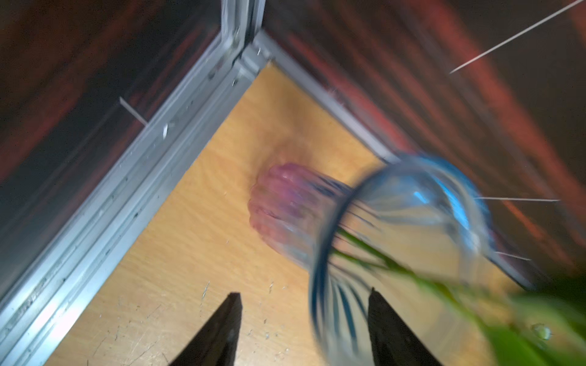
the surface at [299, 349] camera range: 301 mm
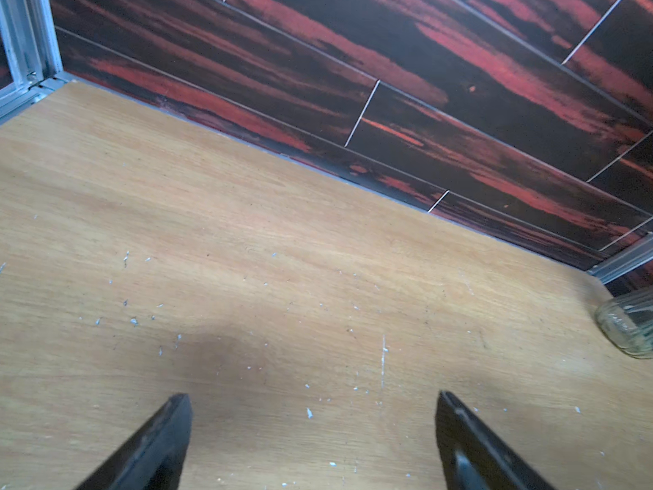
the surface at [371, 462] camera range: 243 mm
